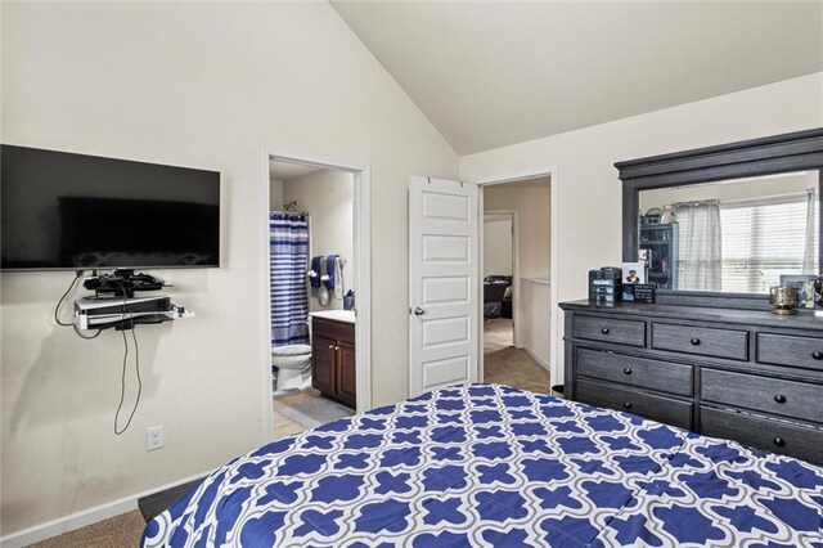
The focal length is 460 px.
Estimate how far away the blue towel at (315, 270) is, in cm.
533.2
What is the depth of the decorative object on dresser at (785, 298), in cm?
235.2
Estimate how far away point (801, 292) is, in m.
2.38
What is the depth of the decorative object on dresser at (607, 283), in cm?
302.9
